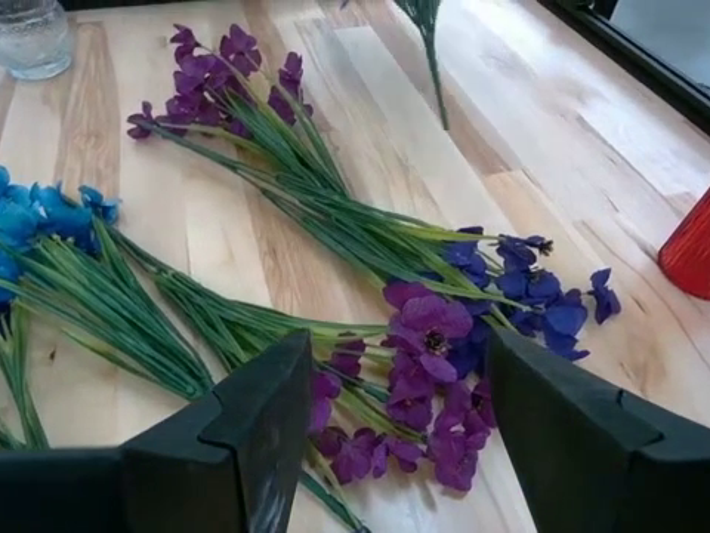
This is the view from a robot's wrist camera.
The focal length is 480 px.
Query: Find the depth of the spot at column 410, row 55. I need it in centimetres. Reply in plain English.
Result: Measured from the camera, the spot at column 410, row 55 is 49.9 centimetres away.
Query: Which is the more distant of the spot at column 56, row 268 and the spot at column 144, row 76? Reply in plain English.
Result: When the spot at column 56, row 268 and the spot at column 144, row 76 are compared by camera distance, the farther is the spot at column 144, row 76.
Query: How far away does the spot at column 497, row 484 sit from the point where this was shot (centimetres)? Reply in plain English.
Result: The spot at column 497, row 484 sits 22.2 centimetres from the camera.
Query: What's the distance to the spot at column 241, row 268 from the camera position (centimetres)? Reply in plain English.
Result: From where the picture was taken, the spot at column 241, row 268 is about 30.3 centimetres away.
